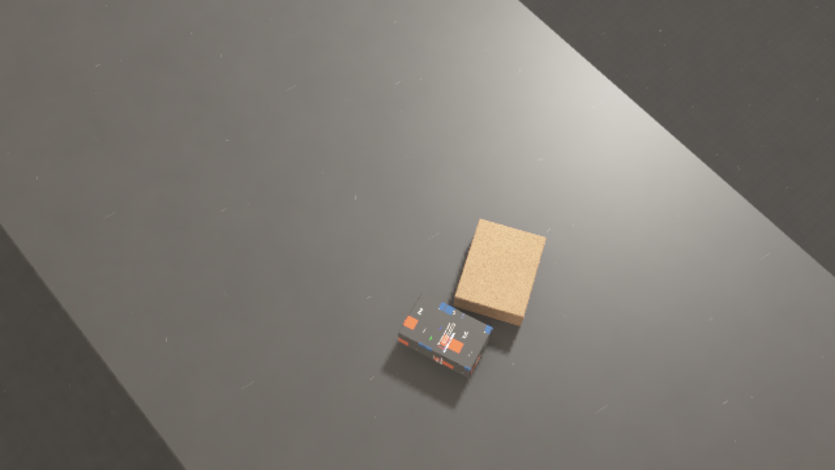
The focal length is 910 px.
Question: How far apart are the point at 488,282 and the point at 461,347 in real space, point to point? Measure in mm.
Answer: 75

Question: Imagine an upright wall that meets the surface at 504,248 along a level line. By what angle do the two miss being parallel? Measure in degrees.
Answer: 90

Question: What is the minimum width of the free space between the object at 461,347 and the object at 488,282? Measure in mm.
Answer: 11

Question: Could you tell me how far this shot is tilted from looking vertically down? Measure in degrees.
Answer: 24

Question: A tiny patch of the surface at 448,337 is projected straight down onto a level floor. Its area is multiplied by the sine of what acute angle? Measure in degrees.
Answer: 90

